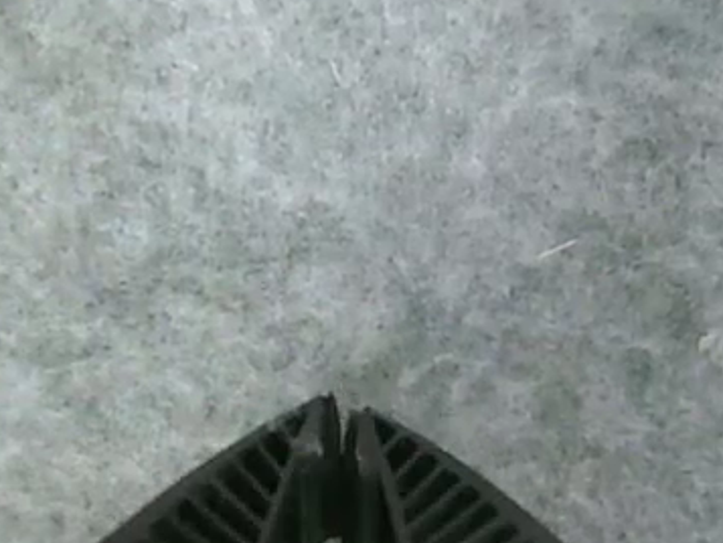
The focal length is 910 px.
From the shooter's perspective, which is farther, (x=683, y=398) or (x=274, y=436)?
(x=683, y=398)

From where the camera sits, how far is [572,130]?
16.2cm

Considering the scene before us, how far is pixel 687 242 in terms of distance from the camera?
16.1cm

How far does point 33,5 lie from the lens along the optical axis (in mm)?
154

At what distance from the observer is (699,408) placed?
0.512 feet

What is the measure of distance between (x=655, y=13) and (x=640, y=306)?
0.055 metres

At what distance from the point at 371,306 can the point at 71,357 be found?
4.8cm

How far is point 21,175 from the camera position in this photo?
14.9 centimetres

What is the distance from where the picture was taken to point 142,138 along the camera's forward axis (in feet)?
0.500

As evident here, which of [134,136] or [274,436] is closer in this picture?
[274,436]

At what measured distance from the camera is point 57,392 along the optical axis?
0.476ft

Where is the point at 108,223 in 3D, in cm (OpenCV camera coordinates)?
(-4.1, -0.8, 15.0)

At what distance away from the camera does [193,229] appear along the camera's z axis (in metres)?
0.151

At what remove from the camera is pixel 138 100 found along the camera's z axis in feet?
0.503

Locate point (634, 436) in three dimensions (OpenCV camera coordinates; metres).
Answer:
(0.047, 0.028, 0.154)

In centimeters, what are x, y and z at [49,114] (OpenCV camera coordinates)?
(-5.0, -2.5, 15.1)

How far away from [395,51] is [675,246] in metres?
0.060

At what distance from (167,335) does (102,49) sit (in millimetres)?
48

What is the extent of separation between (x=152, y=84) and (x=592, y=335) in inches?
3.36

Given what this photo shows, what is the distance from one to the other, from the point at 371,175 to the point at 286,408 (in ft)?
0.137
